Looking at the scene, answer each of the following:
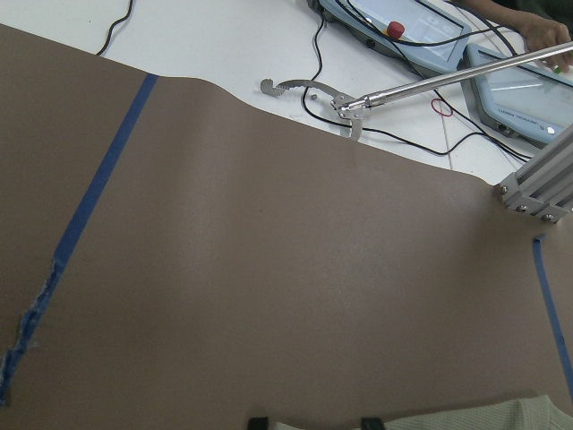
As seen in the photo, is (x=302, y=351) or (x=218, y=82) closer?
(x=302, y=351)

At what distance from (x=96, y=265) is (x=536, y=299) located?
0.367m

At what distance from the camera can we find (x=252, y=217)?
327 mm

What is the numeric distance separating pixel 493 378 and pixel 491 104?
1.768 feet

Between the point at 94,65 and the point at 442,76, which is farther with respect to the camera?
the point at 442,76

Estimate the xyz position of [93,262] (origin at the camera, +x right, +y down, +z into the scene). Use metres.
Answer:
(-0.124, 0.029, 0.268)

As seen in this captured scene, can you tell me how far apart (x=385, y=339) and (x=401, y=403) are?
4.3cm

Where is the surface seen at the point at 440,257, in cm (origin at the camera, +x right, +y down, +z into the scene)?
(13.5, 3.5, 36.6)

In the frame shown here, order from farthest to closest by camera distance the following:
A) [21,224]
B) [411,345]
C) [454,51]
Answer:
1. [454,51]
2. [411,345]
3. [21,224]

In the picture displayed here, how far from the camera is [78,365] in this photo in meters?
0.233

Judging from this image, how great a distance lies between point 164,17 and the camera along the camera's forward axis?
0.603m

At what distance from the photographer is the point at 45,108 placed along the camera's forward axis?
0.321 metres

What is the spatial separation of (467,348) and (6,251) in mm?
329

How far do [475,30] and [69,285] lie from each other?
979mm

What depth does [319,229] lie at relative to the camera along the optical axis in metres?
0.341

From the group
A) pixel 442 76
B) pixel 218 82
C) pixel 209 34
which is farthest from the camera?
pixel 442 76

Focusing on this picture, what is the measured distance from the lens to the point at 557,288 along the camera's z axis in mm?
392

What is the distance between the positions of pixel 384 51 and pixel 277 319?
1.965 feet

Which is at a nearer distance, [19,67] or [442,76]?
[19,67]

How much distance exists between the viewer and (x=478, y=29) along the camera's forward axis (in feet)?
3.066

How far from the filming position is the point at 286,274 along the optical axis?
30.8 centimetres

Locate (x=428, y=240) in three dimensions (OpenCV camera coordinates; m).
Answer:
(0.127, 0.021, 0.373)

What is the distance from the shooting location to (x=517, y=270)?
0.387m
